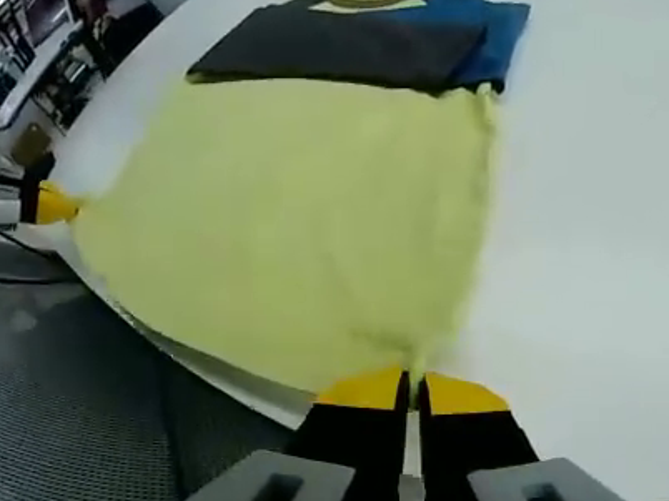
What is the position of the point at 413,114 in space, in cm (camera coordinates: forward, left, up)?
(23.1, -5.4, 9.7)

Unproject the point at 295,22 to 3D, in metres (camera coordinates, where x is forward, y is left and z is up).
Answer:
(0.341, 0.057, 0.257)

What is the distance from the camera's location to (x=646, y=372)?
11.6cm

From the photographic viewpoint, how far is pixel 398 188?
0.682 ft

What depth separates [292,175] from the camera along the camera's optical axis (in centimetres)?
24.0

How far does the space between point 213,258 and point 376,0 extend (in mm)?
322

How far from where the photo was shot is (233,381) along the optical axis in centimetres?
19.5

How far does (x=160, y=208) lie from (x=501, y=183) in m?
0.26

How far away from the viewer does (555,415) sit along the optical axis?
129mm

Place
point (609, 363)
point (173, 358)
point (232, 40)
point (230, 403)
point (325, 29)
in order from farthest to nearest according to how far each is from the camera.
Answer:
point (232, 40) → point (325, 29) → point (173, 358) → point (230, 403) → point (609, 363)

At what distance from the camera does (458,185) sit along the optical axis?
7.70 inches

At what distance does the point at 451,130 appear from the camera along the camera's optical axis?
214 mm

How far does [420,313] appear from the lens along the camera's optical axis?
0.17 m

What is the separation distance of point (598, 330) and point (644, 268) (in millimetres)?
48

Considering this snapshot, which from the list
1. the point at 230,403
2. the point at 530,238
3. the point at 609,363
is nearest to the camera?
the point at 609,363

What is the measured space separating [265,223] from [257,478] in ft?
0.60

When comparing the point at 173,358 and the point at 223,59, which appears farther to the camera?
the point at 223,59

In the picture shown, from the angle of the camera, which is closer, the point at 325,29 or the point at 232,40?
the point at 325,29

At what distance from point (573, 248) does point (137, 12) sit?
2.77 m

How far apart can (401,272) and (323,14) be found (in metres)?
0.32

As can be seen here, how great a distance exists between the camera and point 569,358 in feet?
0.45

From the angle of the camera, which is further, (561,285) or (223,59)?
(223,59)

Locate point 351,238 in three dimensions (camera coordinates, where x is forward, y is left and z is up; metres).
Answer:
(0.203, -0.010, 0.007)
